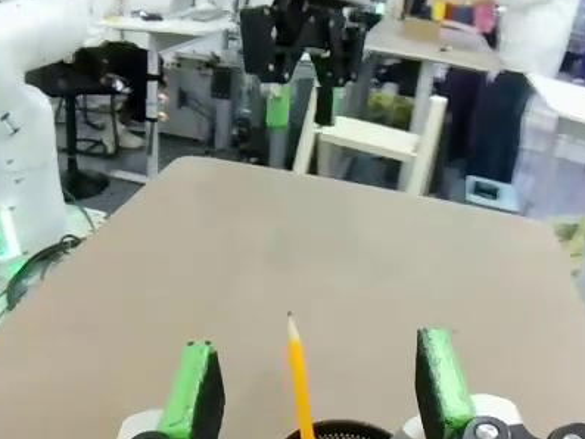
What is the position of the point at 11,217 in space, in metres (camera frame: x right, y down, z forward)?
(-0.421, -0.006, 0.726)

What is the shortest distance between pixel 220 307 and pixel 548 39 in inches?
81.19

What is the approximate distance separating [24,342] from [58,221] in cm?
39.8

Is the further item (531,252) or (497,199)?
(497,199)

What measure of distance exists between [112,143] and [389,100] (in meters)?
1.752

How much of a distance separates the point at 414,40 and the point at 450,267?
76.24 inches

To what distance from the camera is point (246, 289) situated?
1.793 ft

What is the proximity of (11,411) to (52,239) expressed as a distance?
46.4 cm

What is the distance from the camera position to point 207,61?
288.7 cm

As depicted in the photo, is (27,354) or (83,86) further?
(83,86)

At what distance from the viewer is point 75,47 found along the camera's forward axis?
2.459 feet

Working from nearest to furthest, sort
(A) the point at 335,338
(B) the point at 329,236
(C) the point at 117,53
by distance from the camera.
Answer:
(A) the point at 335,338
(B) the point at 329,236
(C) the point at 117,53

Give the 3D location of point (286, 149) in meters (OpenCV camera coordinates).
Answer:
(-0.028, -0.319, 2.424)

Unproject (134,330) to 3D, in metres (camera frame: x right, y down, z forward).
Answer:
(-0.146, 0.101, 0.472)

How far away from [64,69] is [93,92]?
172 mm

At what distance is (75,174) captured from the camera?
8.313 feet

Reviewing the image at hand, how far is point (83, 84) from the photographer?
2192 millimetres

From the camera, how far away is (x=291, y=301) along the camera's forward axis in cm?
53.6

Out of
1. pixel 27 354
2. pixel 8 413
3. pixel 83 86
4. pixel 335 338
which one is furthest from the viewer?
pixel 83 86

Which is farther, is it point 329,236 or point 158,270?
point 329,236

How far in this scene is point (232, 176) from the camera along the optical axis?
79.5cm

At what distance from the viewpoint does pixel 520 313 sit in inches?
21.58

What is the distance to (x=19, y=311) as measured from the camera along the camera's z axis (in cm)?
47.2
